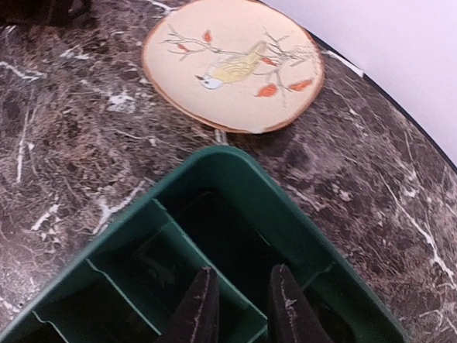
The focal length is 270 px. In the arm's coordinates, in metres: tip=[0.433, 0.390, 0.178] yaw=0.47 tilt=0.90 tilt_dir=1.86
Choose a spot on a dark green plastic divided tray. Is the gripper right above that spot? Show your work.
Dark green plastic divided tray: at (219, 214)
Going straight down, the gripper lands at: (205, 267)
Offset right in the image ≈ 0.012 m
Offset up in the image ≈ 0.049 m
Image right, in the arm's axes = (cos(yaw), sin(yaw)) = (cos(0.47), sin(0.47)) = (0.892, 0.453)
Image up, in the arm's axes = (-sin(yaw), cos(yaw)) = (-0.453, 0.892)
Move = offset right × image right + offset up × image up = 0.012 × (0.892, 0.453) + 0.049 × (-0.453, 0.892) = (-0.011, 0.049) m
Target = tip + move = (0.433, 0.390) + (-0.011, 0.049) = (0.422, 0.439) m
Distance to move = √((-0.011)² + 0.049²) = 0.050 m
Lined up (within 0.02 m)? 0.050 ≥ 0.02, so no
